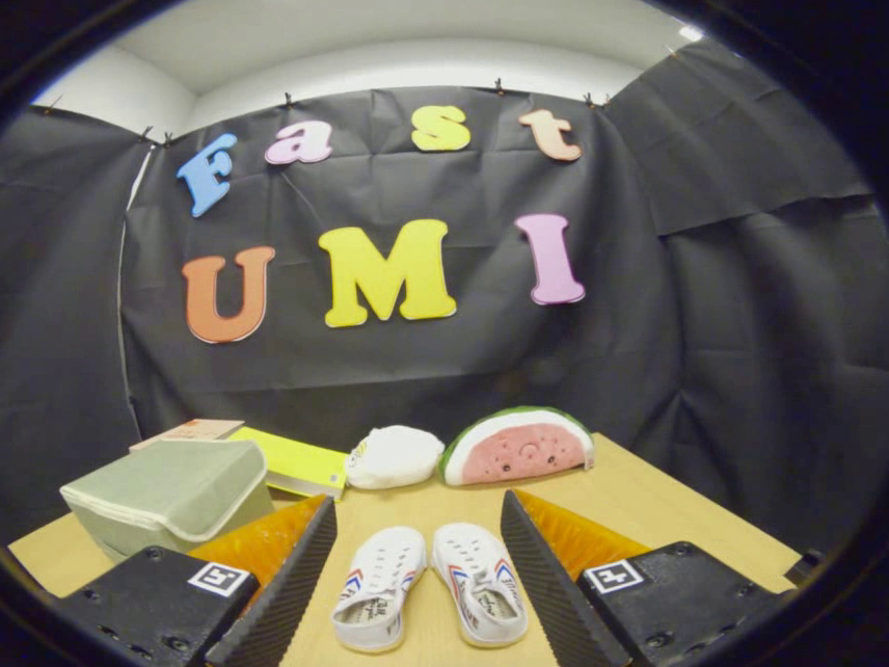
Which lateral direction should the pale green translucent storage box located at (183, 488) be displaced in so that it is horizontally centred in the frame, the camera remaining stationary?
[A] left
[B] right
B

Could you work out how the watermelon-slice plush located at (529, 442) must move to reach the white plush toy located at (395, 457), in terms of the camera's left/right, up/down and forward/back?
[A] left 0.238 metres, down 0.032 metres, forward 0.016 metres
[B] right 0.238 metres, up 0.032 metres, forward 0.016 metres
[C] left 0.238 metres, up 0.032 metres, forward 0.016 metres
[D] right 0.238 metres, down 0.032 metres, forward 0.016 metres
A

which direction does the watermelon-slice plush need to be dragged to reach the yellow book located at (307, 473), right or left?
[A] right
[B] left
B

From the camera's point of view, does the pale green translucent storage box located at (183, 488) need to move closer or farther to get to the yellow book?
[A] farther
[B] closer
A

